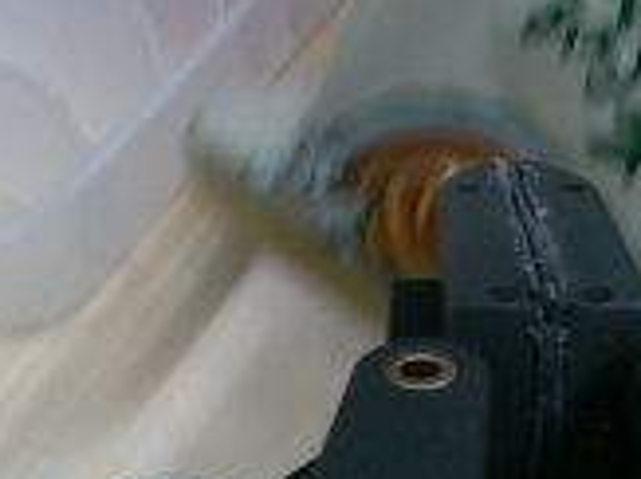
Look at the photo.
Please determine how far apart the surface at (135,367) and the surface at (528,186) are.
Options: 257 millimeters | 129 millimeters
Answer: 129 millimeters
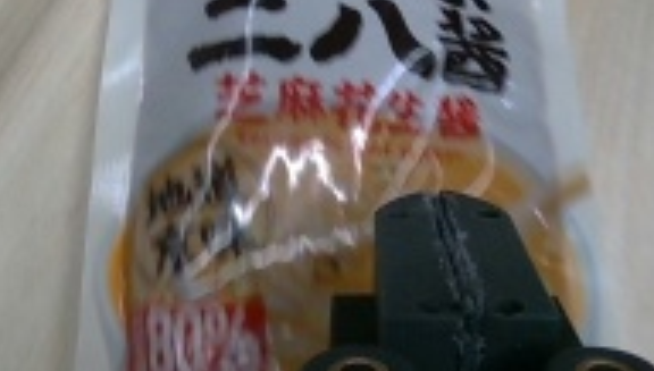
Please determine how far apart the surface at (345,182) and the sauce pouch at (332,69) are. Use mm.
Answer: 20 millimeters
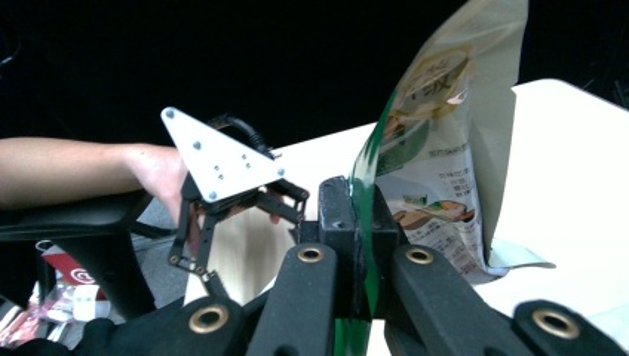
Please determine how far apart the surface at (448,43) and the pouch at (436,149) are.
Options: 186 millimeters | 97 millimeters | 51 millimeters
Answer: 51 millimeters
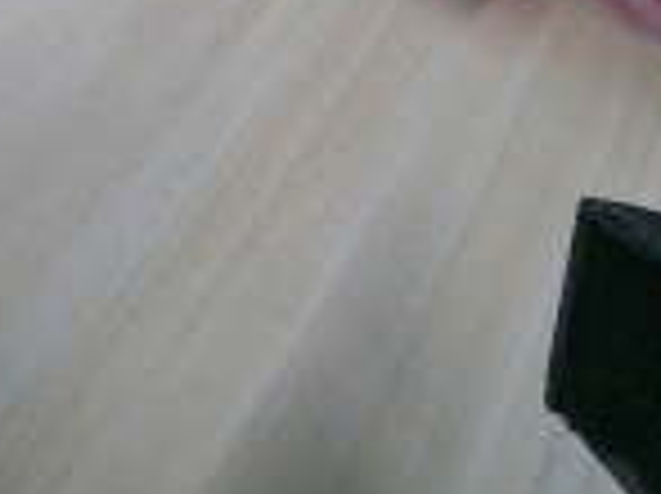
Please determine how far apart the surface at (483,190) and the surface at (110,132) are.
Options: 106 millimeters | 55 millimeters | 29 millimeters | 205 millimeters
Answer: 55 millimeters
